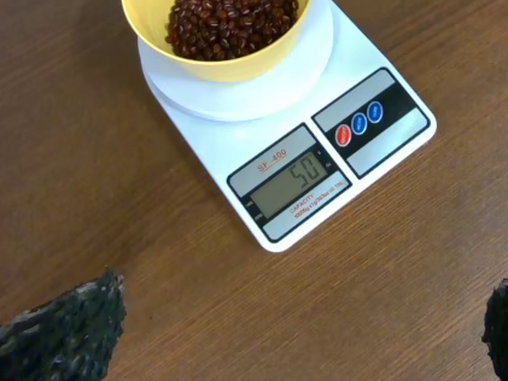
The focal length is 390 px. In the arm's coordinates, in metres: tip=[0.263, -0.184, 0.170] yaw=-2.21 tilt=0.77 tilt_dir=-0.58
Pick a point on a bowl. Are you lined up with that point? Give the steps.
Bowl: pixel (226, 68)
Where the gripper would land, going straight down: (322, 296)
Offset right in the picture ≈ -0.054 m
Offset up in the picture ≈ 0.125 m
Picture right, in the arm's axes = (cos(yaw), sin(yaw)) = (cos(-2.21), sin(-2.21)) = (-0.597, -0.803)
Picture up, in the arm's axes = (-sin(yaw), cos(yaw)) = (0.803, -0.597)
Move = offset right * picture right + offset up * picture up = -0.054 * (-0.597, -0.803) + 0.125 * (0.803, -0.597) = (0.133, -0.031) m
Target = tip + move = (0.263, -0.184) + (0.133, -0.031) = (0.396, -0.215) m
Distance to move = sqrt(0.133^2 + (-0.031)^2) = 0.137 m
Lined up (within 0.02 m)? 0.137 >= 0.02, so no
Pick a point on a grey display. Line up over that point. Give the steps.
Grey display: pixel (291, 182)
Where the gripper would land, going straight down: (322, 296)
Offset right in the picture ≈ -0.021 m
Offset up in the picture ≈ 0.074 m
Picture right, in the arm's axes = (cos(yaw), sin(yaw)) = (cos(-2.21), sin(-2.21)) = (-0.597, -0.803)
Picture up, in the arm's axes = (-sin(yaw), cos(yaw)) = (0.803, -0.597)
Move = offset right * picture right + offset up * picture up = -0.021 * (-0.597, -0.803) + 0.074 * (0.803, -0.597) = (0.072, -0.027) m
Target = tip + move = (0.263, -0.184) + (0.072, -0.027) = (0.335, -0.211) m
Distance to move = sqrt(0.072^2 + (-0.027)^2) = 0.077 m
Lined up to begin with (within 0.02 m)? 0.077 >= 0.02, so no
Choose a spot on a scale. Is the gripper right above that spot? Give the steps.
Scale: pixel (408, 139)
Where the gripper would land, going straight down: (322, 296)
Offset right in the picture ≈ 0.061 m
Offset up in the picture ≈ 0.107 m
Picture right, in the arm's axes = (cos(yaw), sin(yaw)) = (cos(-2.21), sin(-2.21)) = (-0.597, -0.803)
Picture up, in the arm's axes = (-sin(yaw), cos(yaw)) = (0.803, -0.597)
Move = offset right * picture right + offset up * picture up = 0.061 * (-0.597, -0.803) + 0.107 * (0.803, -0.597) = (0.050, -0.113) m
Target = tip + move = (0.263, -0.184) + (0.050, -0.113) = (0.313, -0.297) m
Distance to move = sqrt(0.050^2 + (-0.113)^2) = 0.124 m
Lined up (within 0.02 m)? 0.124 >= 0.02, so no
